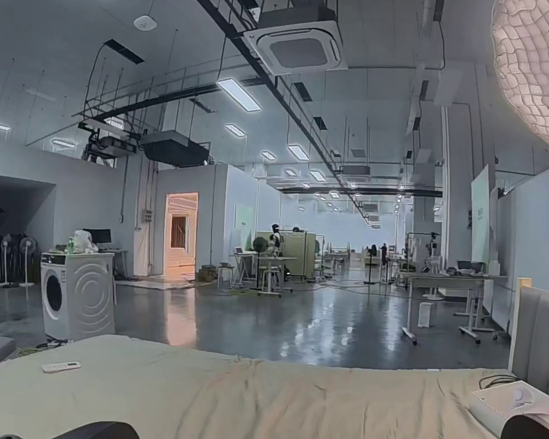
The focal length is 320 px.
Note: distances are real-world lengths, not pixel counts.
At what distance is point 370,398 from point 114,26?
22.643 ft

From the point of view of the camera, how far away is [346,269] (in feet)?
22.028

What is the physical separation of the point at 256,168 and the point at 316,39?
15.690ft

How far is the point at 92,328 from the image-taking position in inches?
103.13

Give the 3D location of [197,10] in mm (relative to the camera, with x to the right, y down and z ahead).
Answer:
(-1429, -3685, 4797)

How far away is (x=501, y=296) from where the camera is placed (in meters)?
3.237

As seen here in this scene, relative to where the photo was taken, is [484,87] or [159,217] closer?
[484,87]

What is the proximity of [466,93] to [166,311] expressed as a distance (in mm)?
6830

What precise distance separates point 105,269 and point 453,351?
355.4cm

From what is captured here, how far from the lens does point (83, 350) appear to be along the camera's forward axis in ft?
3.923

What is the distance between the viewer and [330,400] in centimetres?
83.4

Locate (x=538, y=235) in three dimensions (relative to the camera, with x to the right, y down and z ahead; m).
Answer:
(2.508, 0.045, 2.327)

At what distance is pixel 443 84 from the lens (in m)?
4.343

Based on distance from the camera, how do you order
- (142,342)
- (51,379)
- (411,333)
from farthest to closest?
(411,333) > (142,342) > (51,379)

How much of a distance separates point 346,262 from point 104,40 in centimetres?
702.8

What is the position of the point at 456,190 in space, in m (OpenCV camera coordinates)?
(3.375, -0.661, 5.302)

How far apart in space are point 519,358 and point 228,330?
3261mm

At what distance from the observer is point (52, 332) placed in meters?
2.504

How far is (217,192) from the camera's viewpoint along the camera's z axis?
24.365 ft

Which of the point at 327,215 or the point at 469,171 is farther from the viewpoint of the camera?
the point at 327,215

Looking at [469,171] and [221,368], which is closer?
[221,368]

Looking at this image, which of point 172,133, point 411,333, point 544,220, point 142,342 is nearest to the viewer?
point 142,342

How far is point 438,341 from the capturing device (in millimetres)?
2949
